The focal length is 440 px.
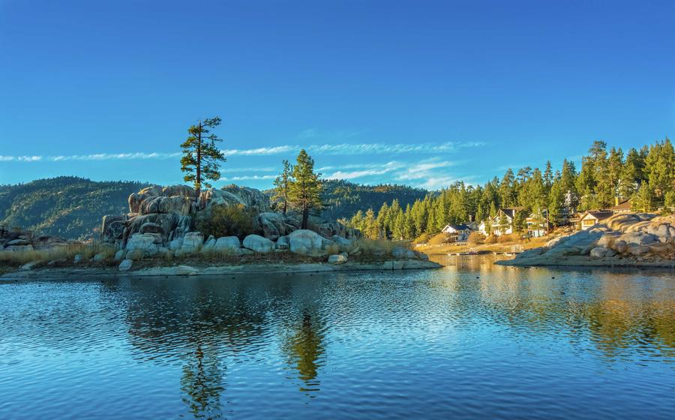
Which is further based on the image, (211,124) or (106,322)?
(211,124)

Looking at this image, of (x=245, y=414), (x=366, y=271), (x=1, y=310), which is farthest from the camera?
(x=366, y=271)

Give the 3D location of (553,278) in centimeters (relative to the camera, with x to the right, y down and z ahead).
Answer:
(2254, 717, 4572)

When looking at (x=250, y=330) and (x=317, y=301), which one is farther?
(x=317, y=301)

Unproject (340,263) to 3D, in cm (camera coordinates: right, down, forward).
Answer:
(48, 768, 6266)

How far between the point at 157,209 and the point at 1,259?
20.9 m

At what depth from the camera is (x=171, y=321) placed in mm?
25031

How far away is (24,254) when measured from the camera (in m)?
60.6

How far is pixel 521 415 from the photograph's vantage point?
1115cm

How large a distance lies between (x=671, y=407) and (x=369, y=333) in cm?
1195

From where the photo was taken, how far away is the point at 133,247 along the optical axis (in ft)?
195

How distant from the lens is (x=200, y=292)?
38.2 m

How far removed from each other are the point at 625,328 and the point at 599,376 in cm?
810

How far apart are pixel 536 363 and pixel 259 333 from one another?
40.4 feet

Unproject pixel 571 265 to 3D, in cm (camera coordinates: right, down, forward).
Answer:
(3357, 800, 6266)

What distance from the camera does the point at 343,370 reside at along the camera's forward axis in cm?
1526

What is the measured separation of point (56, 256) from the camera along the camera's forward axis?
60000 millimetres

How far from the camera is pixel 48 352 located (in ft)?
60.8

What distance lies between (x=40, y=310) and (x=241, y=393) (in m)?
24.1

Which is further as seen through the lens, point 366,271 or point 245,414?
point 366,271

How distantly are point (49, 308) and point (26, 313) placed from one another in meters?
1.77

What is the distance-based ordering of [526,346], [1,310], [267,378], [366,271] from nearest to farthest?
[267,378] < [526,346] < [1,310] < [366,271]

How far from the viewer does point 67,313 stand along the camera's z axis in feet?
93.2
